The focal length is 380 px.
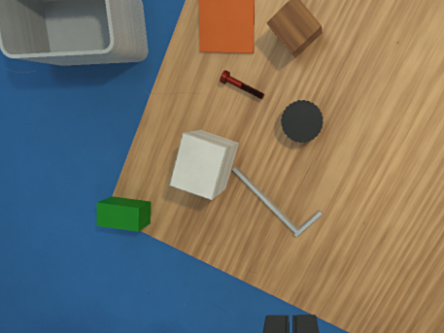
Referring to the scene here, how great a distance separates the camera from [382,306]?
33.5cm

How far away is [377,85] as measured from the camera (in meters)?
0.31

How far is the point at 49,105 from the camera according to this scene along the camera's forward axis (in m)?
0.40

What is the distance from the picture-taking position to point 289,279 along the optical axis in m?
0.36

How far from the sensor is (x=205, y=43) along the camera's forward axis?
1.117ft

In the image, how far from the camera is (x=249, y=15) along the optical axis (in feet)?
1.07

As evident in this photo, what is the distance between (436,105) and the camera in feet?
0.97

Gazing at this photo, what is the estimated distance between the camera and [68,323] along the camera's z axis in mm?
433
